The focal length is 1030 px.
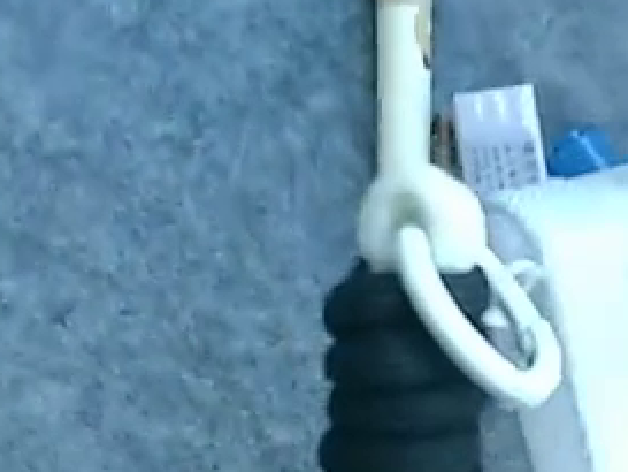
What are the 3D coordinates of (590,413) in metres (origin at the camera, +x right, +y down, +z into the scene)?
(0.039, 0.025, 0.144)

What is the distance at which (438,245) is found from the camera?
0.11m

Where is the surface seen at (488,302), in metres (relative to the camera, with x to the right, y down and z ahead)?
(0.020, 0.008, 0.118)

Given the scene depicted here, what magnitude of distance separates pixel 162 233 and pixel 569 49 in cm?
8.9

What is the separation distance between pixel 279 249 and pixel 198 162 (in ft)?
0.08

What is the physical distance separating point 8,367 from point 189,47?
0.07 m

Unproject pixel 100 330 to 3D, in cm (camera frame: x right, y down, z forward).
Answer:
(-4.2, 1.9, 21.4)

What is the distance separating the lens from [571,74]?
20.7 cm

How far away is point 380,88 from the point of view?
20.6 cm

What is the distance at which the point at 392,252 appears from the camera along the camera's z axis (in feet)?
0.38

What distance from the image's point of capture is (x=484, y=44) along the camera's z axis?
0.688ft

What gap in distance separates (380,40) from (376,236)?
0.319ft

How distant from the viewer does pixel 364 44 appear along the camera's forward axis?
21.3cm

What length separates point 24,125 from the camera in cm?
22.0

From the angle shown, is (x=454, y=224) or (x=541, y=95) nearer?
(x=454, y=224)

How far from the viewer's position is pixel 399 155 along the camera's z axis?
0.664 ft

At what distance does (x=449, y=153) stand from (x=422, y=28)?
0.03m

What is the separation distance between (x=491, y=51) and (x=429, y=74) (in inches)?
0.56

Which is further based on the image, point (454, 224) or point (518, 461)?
point (518, 461)

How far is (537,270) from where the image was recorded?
146 mm
